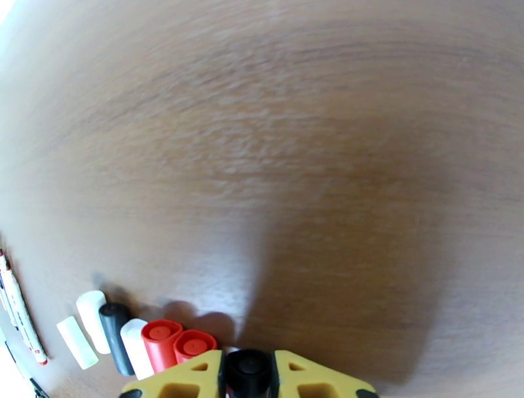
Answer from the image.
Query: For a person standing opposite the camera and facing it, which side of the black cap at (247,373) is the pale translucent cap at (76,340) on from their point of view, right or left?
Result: Right
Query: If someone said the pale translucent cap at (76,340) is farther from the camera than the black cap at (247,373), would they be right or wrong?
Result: Right
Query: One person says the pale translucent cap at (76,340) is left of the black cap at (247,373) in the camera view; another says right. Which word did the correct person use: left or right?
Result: Left
